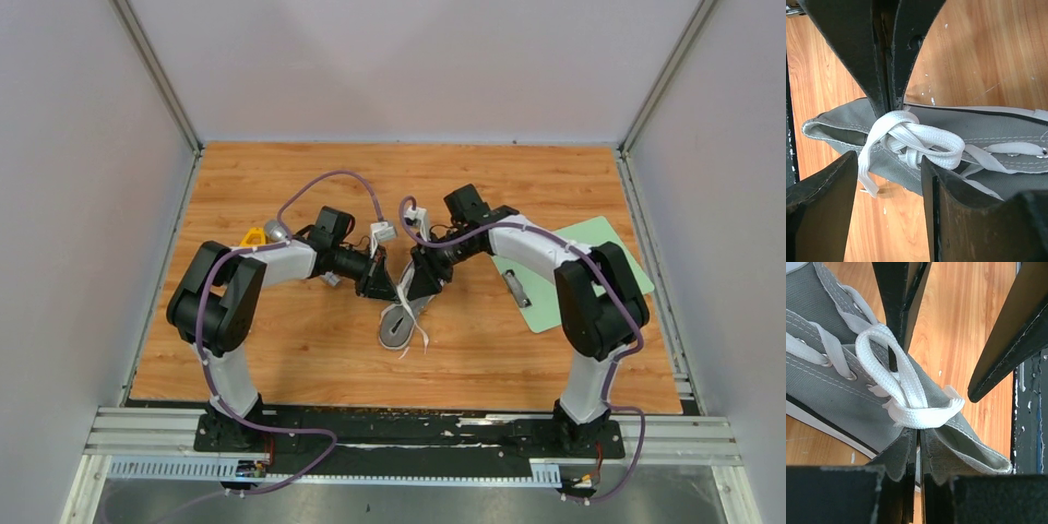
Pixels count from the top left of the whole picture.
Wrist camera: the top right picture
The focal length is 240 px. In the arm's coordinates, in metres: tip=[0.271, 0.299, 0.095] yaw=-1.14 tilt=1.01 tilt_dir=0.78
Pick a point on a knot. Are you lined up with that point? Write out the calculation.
Knot: pixel (909, 137)
Spot straight below the gripper: (897, 156)
Offset right in the image ≈ 0.018 m
Offset up in the image ≈ 0.013 m
Image right, in the arm's axes = (cos(yaw), sin(yaw)) = (cos(-1.14), sin(-1.14)) = (0.418, -0.909)
Image up, in the arm's axes = (-sin(yaw), cos(yaw)) = (0.909, 0.418)
Move = offset right × image right + offset up × image up = 0.018 × (0.418, -0.909) + 0.013 × (0.909, 0.418) = (0.019, -0.011) m
Goal = tip + move = (0.271, 0.299) + (0.019, -0.011) = (0.290, 0.288) m
Distance to move = √(0.019² + (-0.011)²) = 0.022 m
Lined up (within 0.02 m)? 0.022 ≥ 0.02, so no
